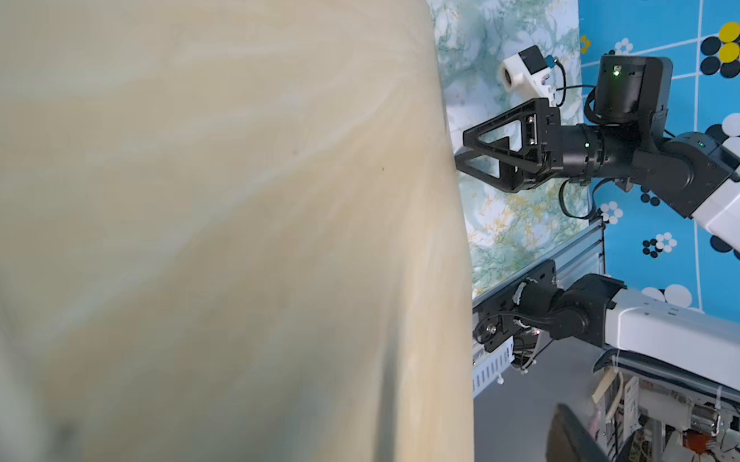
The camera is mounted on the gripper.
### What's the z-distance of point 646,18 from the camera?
0.568 m.

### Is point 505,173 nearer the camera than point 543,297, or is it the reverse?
Point 505,173.

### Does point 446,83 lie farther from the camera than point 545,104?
Yes.

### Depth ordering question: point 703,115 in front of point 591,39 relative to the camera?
Yes.

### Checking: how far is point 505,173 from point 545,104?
0.076 m.

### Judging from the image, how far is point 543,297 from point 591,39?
0.493 m.

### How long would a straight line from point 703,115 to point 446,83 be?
0.473 m.

